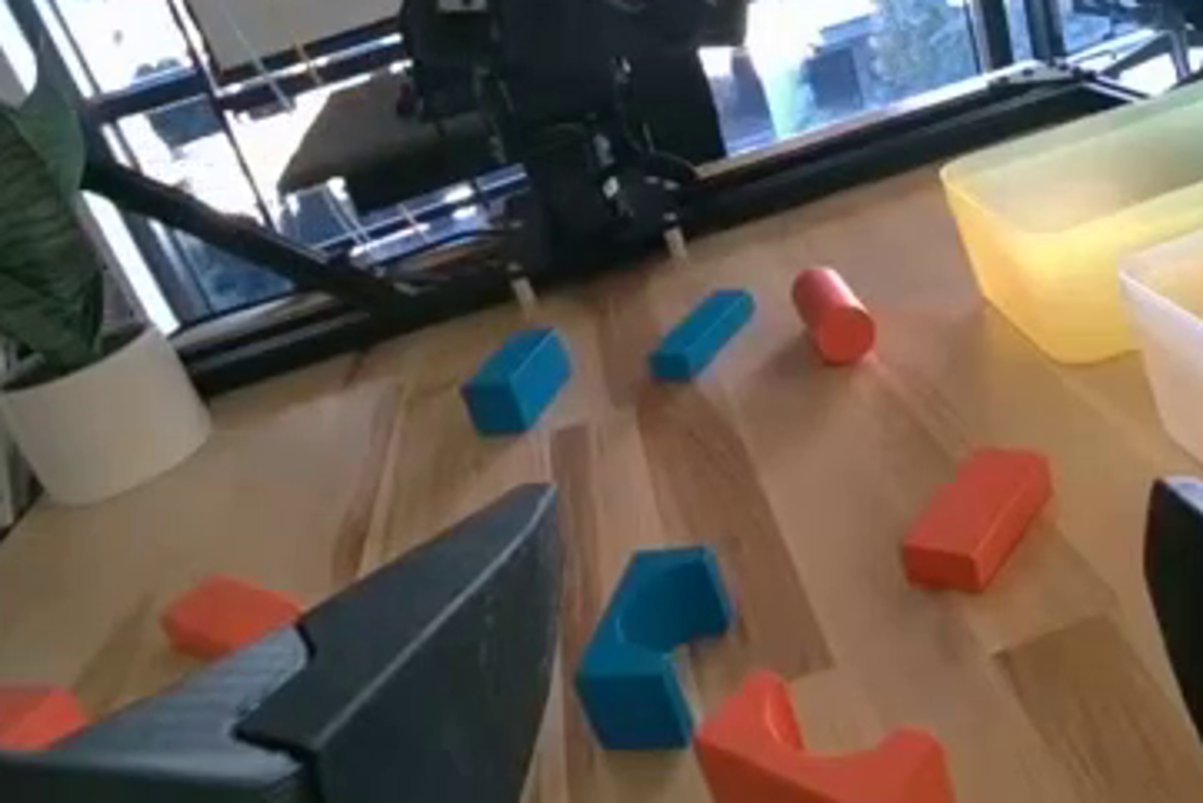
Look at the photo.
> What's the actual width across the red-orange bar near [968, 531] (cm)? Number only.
3.3
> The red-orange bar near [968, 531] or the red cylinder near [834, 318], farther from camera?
red cylinder
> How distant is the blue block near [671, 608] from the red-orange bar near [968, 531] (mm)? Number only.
102
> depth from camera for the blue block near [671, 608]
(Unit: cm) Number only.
36.4
